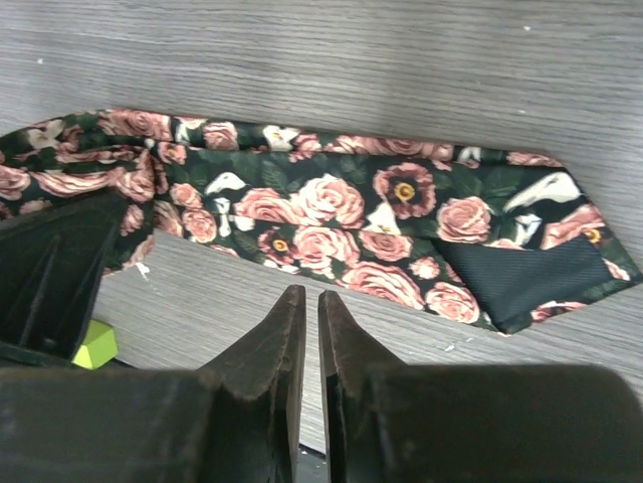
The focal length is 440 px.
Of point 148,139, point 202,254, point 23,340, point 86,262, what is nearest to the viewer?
point 23,340

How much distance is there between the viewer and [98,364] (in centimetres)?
31.7

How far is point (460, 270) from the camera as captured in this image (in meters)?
0.175

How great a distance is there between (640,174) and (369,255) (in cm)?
10.1

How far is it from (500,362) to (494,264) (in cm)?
5.9

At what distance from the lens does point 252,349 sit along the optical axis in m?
0.091

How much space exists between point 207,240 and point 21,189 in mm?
86

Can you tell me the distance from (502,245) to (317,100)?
0.092 m

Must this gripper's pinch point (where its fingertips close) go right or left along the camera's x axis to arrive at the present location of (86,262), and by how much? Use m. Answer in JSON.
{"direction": "left", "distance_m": 0.100}

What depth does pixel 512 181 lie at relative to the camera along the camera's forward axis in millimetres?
152

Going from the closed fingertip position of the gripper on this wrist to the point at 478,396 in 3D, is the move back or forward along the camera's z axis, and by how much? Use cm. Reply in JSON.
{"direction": "back", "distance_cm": 11.6}

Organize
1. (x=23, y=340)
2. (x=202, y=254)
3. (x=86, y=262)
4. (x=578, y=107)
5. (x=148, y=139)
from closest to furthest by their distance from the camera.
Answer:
(x=578, y=107) < (x=23, y=340) < (x=86, y=262) < (x=148, y=139) < (x=202, y=254)

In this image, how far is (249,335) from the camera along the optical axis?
10.1cm

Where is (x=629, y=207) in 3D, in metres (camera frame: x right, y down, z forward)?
(0.105, -0.012, 0.148)

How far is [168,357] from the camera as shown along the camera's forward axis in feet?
1.004

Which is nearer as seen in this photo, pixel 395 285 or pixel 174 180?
pixel 395 285

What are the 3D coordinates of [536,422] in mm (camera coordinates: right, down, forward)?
(16, 13, 32)

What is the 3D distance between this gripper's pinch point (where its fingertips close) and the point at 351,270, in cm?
5.3

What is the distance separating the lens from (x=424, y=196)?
0.540ft

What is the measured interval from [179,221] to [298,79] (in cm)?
10.1

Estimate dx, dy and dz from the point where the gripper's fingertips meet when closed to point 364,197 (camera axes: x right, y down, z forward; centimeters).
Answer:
(2.1, -3.7, 2.7)

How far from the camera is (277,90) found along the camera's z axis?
183 millimetres

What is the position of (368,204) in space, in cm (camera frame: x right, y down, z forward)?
(1.9, -1.5, 17.6)

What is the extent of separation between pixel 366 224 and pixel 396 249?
0.016 metres

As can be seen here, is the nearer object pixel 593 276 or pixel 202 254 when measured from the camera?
pixel 593 276

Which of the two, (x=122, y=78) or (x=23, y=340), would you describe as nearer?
(x=23, y=340)

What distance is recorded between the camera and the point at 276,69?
0.590 feet
